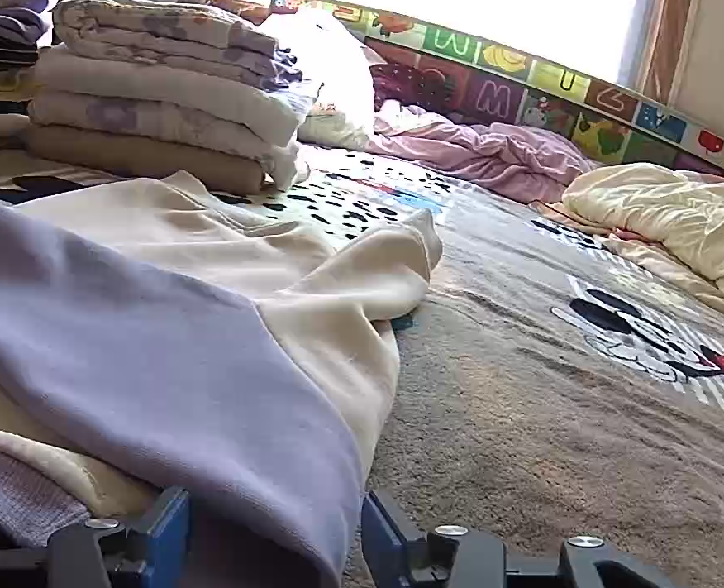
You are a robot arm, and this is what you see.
The photo places the bed @ <576, 460> at a depth of 0.283 meters.
Seen from the camera, point <363, 126> lies at a depth of 1.330 meters.
The camera sees point <324, 241> at a depth of 0.413 meters.
